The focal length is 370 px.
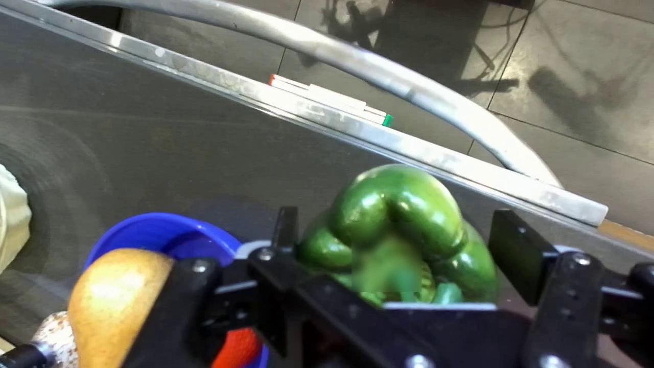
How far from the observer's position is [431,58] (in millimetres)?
1058

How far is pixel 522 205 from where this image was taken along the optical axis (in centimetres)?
21.5

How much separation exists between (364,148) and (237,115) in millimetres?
88

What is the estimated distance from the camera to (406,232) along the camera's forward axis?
0.138m

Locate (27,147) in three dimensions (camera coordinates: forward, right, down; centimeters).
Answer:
(30.8, -24.6, -3.0)

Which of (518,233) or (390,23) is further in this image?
(390,23)

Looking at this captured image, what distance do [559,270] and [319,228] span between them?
0.080m

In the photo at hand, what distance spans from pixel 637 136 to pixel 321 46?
1025mm

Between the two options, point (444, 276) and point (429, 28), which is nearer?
point (444, 276)

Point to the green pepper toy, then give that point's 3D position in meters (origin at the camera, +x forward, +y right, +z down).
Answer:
(396, 199), at (0.138, 0.025, 0.006)

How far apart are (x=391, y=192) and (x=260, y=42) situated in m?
1.137

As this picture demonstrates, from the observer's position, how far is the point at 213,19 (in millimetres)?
342

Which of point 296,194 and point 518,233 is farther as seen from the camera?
point 296,194

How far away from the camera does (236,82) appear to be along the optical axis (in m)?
0.294

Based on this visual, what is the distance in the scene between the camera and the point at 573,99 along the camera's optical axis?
0.991m

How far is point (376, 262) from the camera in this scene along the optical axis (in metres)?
0.138

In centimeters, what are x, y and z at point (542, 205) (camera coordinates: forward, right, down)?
(24.2, 13.9, 1.3)

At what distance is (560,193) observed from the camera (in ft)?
0.800

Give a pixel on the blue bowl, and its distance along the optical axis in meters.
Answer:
(159, 227), 0.247 meters

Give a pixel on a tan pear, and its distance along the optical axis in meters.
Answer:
(118,301), 0.216 meters
